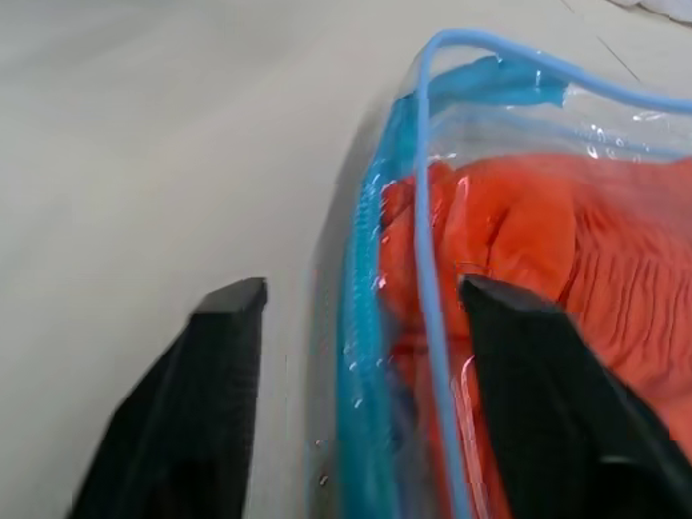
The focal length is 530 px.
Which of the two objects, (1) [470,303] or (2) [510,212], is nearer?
(1) [470,303]

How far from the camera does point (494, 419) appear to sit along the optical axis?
3.30 inches

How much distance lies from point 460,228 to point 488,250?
0.036 feet

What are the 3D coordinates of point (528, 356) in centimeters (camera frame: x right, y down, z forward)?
(2.4, 1.3, 7.2)

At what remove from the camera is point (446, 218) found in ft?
0.46

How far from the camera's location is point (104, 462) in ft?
0.20

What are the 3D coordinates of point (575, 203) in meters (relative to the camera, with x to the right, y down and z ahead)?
(0.069, -0.017, 0.161)

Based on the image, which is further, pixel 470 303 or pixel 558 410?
pixel 470 303

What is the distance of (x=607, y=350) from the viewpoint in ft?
0.47

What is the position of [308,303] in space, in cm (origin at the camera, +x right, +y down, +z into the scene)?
(-1.1, 1.3, 15.5)

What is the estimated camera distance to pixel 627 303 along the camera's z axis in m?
0.15

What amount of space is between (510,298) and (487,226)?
69 mm

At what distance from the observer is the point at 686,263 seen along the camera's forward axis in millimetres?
160

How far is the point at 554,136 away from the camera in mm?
212

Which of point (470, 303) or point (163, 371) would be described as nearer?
point (163, 371)

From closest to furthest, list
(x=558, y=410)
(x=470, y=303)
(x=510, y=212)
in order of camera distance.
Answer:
(x=558, y=410) → (x=470, y=303) → (x=510, y=212)

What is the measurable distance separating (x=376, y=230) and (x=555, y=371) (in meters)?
0.07

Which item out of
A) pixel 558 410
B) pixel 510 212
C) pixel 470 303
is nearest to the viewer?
pixel 558 410

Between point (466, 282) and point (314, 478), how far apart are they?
0.186ft

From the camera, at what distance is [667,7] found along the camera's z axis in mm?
400

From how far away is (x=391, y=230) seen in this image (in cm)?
13.4

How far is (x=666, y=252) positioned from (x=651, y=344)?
33 mm

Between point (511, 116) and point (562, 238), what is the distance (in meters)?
0.08
